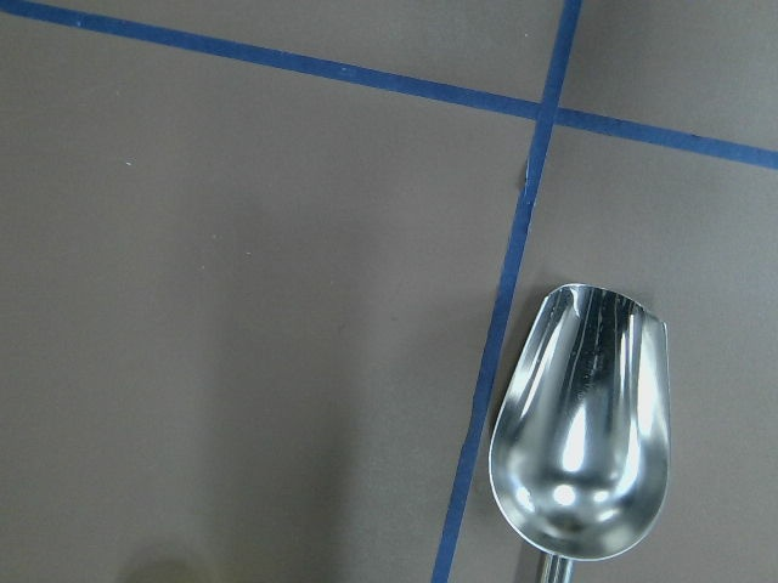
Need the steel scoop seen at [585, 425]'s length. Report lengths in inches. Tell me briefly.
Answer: End to end, the steel scoop seen at [585, 425] spans about 6.0 in.
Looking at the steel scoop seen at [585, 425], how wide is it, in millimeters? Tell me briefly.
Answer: The steel scoop seen at [585, 425] is roughly 97 mm across.
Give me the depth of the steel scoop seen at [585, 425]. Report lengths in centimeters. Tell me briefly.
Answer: Looking through the camera, the steel scoop seen at [585, 425] is about 32.2 cm away.
